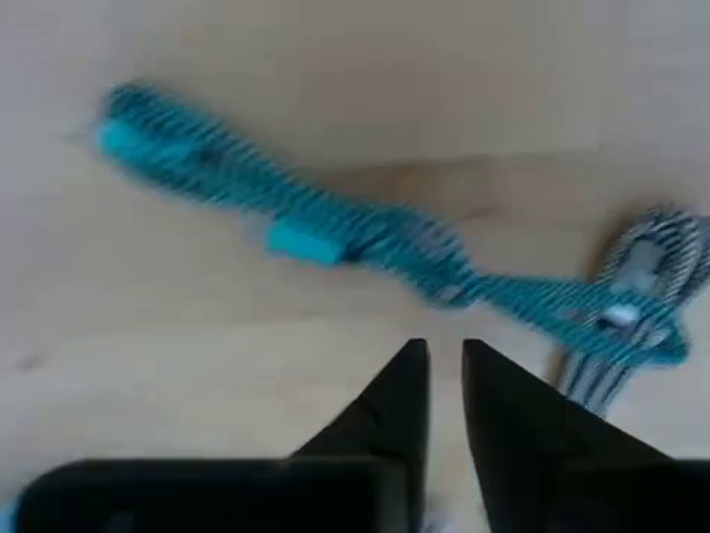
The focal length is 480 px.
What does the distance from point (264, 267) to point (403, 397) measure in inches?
2.93

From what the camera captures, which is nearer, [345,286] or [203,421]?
[345,286]

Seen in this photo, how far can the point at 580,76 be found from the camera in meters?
0.110

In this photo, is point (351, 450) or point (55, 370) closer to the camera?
point (351, 450)

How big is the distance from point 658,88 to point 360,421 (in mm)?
109

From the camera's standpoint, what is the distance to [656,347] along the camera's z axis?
13.2 centimetres

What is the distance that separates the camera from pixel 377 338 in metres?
0.155

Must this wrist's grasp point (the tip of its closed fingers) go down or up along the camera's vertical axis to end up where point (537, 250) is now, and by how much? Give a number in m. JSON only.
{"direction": "up", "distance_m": 0.025}

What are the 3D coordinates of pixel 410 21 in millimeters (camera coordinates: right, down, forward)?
(12, -53, 103)

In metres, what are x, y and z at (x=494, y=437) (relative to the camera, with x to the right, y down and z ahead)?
(0.023, 0.029, 0.078)

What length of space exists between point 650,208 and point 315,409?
128mm

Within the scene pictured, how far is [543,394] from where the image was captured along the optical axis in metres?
0.074

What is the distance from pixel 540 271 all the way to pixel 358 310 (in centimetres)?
5.7

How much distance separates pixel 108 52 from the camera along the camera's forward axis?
0.106 meters

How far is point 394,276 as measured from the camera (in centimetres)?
14.2

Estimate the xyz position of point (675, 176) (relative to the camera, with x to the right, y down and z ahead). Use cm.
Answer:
(8.9, -2.5, 12.5)

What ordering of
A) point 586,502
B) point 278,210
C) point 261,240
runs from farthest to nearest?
1. point 261,240
2. point 278,210
3. point 586,502

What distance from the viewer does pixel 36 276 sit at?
0.138 metres

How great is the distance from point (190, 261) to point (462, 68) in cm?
8.7

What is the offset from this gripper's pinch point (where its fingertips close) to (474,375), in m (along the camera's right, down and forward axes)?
(0.003, 0.000, -0.019)

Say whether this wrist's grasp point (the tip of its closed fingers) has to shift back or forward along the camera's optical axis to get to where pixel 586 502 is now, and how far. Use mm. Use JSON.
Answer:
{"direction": "back", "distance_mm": 61}

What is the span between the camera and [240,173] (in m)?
0.111

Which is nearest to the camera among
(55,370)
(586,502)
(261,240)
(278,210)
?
(586,502)

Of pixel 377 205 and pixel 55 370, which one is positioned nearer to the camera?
pixel 377 205

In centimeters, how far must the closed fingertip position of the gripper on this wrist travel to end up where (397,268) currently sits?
2.3

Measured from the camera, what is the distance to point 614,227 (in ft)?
0.440

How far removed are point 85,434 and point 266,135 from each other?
0.131 m
